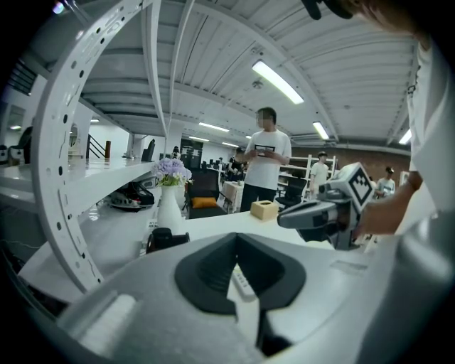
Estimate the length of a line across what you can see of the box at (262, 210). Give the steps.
Real size: about 19.6 cm
Edges: (250, 210), (278, 210)
Apparent size = 278 - 250 = 28 px
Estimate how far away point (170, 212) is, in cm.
37.1
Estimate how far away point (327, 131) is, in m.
2.772
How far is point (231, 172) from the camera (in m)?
2.769
